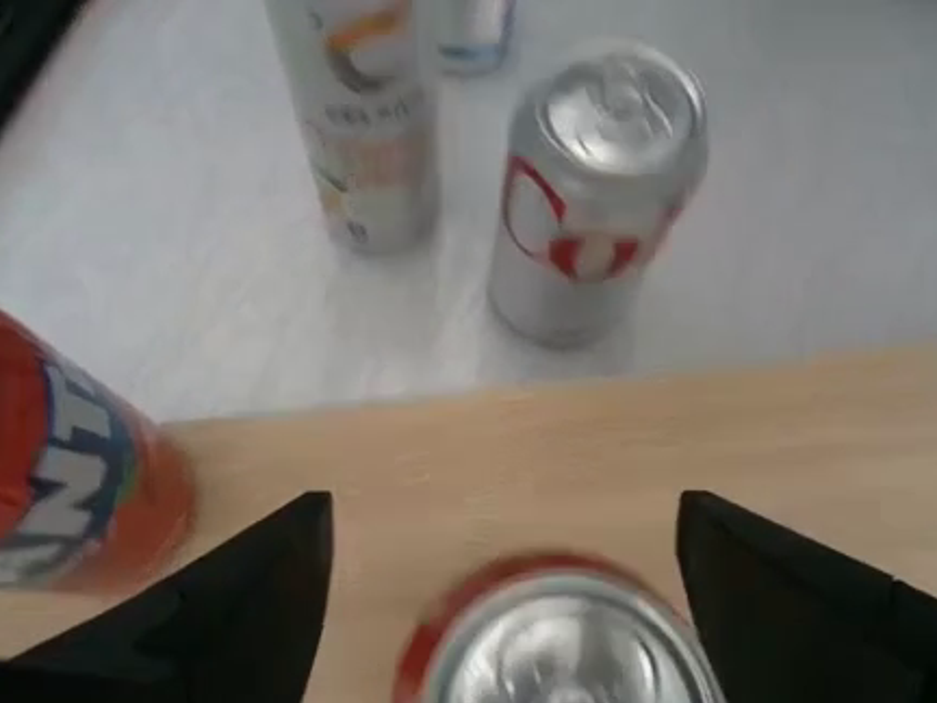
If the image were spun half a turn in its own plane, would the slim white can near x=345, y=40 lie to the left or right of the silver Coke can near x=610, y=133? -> Right
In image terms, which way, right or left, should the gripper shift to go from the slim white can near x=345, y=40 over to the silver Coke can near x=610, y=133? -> Right
